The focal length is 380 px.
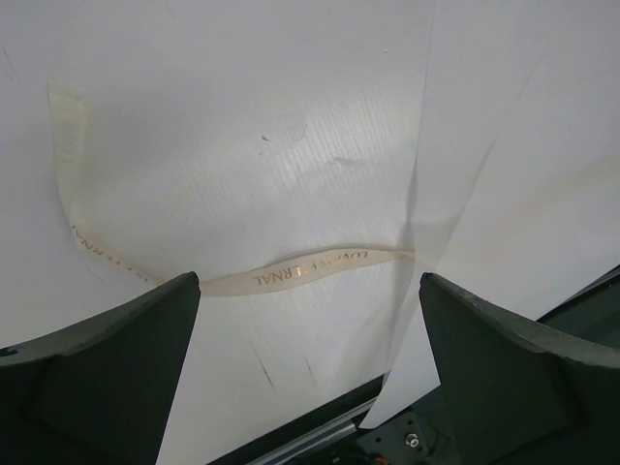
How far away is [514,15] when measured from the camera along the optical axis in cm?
36.1

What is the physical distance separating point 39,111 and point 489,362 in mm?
336

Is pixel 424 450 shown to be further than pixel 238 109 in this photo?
Yes

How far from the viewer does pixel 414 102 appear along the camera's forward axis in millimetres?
353

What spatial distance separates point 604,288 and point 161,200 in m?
0.517

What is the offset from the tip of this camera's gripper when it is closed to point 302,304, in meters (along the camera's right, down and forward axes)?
(-0.008, 0.046, 0.217)

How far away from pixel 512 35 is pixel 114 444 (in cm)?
44.2

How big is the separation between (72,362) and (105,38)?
0.295 meters

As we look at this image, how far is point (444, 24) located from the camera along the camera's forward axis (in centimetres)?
34.6

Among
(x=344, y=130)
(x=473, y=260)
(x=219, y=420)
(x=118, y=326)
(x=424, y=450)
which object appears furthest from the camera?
(x=424, y=450)

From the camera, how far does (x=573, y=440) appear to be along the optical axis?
0.065 meters

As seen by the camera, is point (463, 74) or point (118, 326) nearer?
point (118, 326)

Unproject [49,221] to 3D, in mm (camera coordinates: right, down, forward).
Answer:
(-207, -14, 297)

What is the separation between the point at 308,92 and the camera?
327mm

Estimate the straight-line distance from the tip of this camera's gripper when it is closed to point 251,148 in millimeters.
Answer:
205

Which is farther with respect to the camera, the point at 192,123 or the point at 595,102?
the point at 595,102

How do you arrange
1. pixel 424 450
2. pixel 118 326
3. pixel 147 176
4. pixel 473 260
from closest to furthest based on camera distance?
1. pixel 118 326
2. pixel 147 176
3. pixel 473 260
4. pixel 424 450

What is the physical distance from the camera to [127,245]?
315 millimetres

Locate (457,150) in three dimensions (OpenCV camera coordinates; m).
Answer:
(0.144, -0.087, 0.374)

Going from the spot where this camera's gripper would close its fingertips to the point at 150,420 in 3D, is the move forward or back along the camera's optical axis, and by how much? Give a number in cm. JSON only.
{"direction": "back", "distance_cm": 4.4}

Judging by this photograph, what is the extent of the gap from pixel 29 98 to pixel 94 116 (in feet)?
0.144

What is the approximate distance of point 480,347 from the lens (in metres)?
0.096

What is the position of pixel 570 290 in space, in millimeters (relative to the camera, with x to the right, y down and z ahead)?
(307, 61, 448)

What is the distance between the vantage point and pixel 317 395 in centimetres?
39.2

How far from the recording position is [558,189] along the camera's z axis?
0.415 meters

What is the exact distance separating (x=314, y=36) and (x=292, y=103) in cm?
5.8

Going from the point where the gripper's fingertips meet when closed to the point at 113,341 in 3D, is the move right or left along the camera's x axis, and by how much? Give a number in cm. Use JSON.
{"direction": "left", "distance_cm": 4.4}
